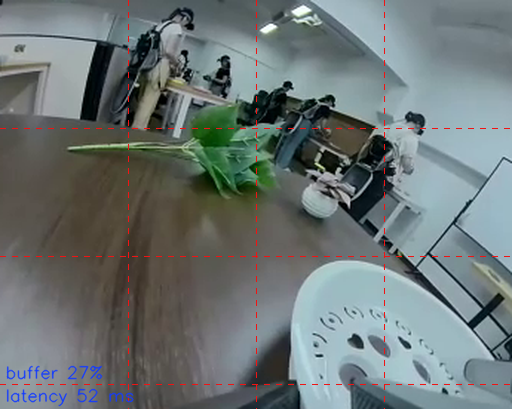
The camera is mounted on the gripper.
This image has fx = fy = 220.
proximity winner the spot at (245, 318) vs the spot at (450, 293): the spot at (245, 318)
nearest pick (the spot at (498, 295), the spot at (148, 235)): the spot at (148, 235)
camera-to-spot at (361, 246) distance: 33.1 cm
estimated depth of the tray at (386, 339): 14.7 cm
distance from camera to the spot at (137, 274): 15.0 cm
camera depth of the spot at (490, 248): 135.4 cm
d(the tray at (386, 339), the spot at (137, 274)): 20.7 cm
